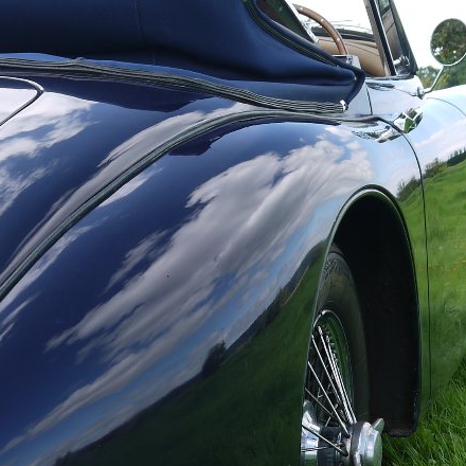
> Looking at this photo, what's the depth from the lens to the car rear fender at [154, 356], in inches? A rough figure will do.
Roughly 73 inches.
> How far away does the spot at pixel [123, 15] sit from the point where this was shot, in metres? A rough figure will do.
Roughly 2.33 metres.
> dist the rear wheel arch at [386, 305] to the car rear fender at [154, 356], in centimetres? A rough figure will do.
Roughly 98 centimetres.
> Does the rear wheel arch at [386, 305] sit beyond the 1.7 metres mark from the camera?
Yes.
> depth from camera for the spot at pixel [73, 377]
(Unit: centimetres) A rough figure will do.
Roughly 181 centimetres.
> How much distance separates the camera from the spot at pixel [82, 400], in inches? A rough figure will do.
Roughly 71 inches.
